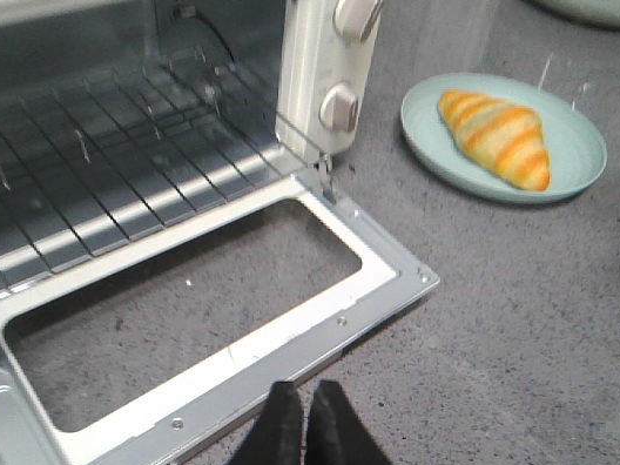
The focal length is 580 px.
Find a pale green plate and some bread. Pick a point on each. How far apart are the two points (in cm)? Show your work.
Pale green plate: at (578, 149), depth ≈ 58.9 cm
Bread: at (497, 132), depth ≈ 54.2 cm
Offset in the image plane ≈ 9.7 cm
Depth offset = 58.9 - 54.2 = 4.7 cm
Total distance = sqrt(offset in the image plane^2 + depth offset^2) = sqrt(9.7^2 + 4.7^2) = 10.8 cm
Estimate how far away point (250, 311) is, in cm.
40.4
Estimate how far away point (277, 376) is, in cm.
33.6
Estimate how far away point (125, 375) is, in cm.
36.0
